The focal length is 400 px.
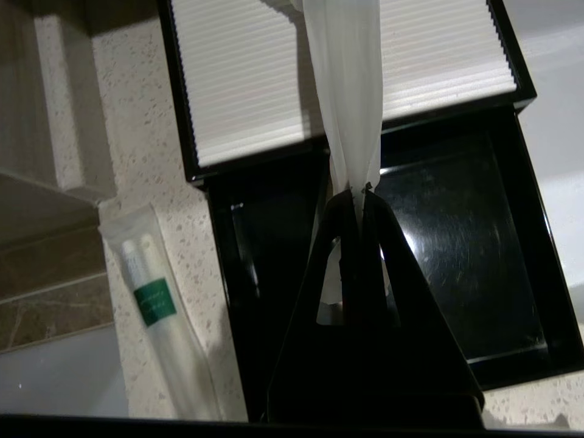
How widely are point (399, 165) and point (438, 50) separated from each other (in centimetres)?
7.9

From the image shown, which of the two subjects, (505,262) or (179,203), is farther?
(179,203)

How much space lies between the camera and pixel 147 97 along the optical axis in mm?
347

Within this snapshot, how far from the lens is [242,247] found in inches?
11.53

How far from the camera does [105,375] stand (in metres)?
0.537

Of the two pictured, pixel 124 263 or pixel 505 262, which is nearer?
pixel 505 262

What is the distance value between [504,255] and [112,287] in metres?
0.291

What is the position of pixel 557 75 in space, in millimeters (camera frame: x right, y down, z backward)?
(301, -164, -423)

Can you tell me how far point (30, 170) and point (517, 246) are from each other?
13.27 inches

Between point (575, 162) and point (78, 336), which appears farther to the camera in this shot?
point (78, 336)

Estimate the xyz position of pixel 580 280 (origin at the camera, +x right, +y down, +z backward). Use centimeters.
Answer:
(28.6, 6.1, -36.6)

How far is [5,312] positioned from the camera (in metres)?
0.614

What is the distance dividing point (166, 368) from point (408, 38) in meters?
0.276

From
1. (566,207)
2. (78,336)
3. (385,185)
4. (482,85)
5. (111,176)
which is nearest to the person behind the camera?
(482,85)

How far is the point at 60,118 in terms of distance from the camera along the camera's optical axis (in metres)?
0.325

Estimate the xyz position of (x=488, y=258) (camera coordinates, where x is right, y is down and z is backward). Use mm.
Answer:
(135, 27, -260)

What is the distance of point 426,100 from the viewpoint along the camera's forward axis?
0.237 meters

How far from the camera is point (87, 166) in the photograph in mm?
314

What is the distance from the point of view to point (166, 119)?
33.7 cm

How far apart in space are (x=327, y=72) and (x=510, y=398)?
243 millimetres

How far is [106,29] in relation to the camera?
1.254ft

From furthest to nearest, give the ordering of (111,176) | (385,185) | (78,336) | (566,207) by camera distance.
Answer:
1. (78,336)
2. (566,207)
3. (111,176)
4. (385,185)

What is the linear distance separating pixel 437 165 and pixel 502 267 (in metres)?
0.084
